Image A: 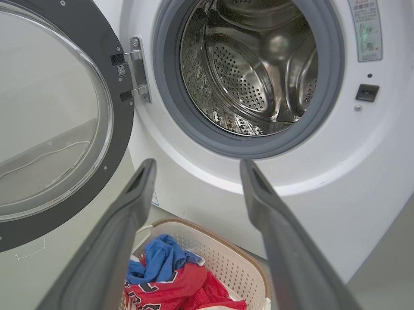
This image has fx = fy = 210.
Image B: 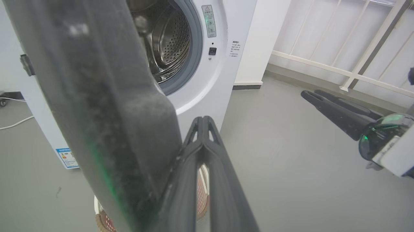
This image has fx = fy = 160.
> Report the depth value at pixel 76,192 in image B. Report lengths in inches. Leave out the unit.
21.4
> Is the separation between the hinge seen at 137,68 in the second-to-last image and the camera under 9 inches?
no
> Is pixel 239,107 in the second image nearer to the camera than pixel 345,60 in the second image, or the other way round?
pixel 239,107 in the second image
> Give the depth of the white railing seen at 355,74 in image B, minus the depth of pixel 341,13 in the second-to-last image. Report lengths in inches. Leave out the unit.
47.8
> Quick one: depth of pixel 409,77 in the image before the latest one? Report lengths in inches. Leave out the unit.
9.8
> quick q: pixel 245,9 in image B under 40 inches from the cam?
yes
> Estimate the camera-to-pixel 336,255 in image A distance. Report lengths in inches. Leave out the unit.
17.4
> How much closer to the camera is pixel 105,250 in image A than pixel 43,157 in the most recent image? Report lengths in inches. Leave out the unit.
22.4
